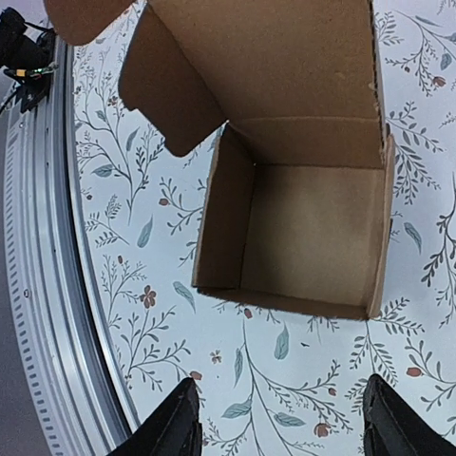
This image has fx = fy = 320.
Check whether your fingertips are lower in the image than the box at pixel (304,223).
Yes

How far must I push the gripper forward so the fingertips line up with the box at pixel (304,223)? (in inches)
Around 6.0 in

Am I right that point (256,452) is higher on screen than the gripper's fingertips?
No

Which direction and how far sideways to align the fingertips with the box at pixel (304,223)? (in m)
0.020 m right

